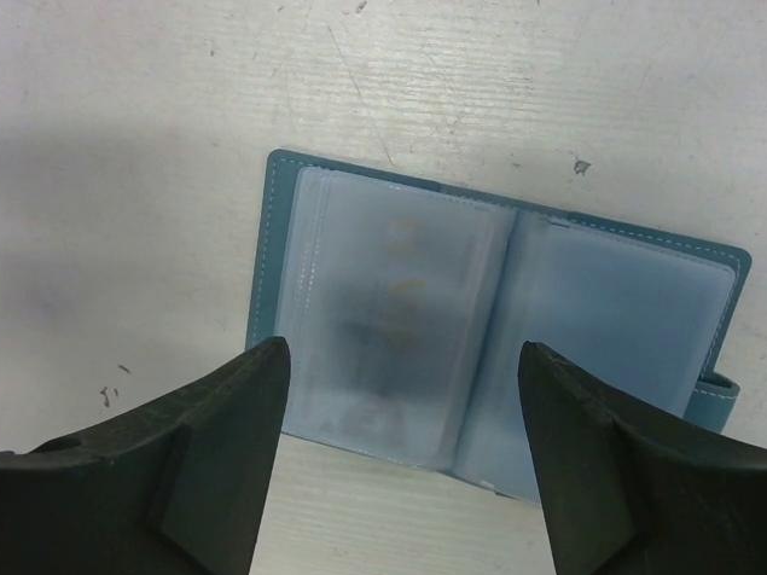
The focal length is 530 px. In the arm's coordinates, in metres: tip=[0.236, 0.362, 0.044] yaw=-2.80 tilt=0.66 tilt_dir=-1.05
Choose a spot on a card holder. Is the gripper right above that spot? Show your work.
Card holder: pixel (497, 331)
Where the gripper would land: (414, 326)
Offset right in the image ≈ 0.027 m
Offset up in the image ≈ -0.001 m
Image right, in the arm's axes = (cos(yaw), sin(yaw)) = (cos(-2.80), sin(-2.80)) = (-0.942, -0.335)
Image up, in the arm's axes = (-sin(yaw), cos(yaw)) = (0.335, -0.942)
Move = offset right × image right + offset up × image up = 0.027 × (-0.942, -0.335) + (-0.001) × (0.335, -0.942) = (-0.026, -0.008) m
Target = tip + move = (0.236, 0.362) + (-0.026, -0.008) = (0.210, 0.354) m
Distance to move = √((-0.026)² + (-0.008)²) = 0.027 m
Lined up (within 0.02 m)? 0.027 ≥ 0.02, so no
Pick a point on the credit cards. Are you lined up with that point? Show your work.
Credit cards: pixel (406, 284)
Where the gripper would land: (414, 326)
Offset right in the image ≈ -0.003 m
Offset up in the image ≈ 0.014 m
Image right, in the arm's axes = (cos(yaw), sin(yaw)) = (cos(-2.80), sin(-2.80)) = (-0.942, -0.335)
Image up, in the arm's axes = (-sin(yaw), cos(yaw)) = (0.335, -0.942)
Move = offset right × image right + offset up × image up = -0.003 × (-0.942, -0.335) + 0.014 × (0.335, -0.942) = (0.008, -0.012) m
Target = tip + move = (0.236, 0.362) + (0.008, -0.012) = (0.244, 0.350) m
Distance to move = √(0.008² + (-0.012)²) = 0.014 m
Lined up (within 0.02 m)? 0.014 < 0.02, so yes
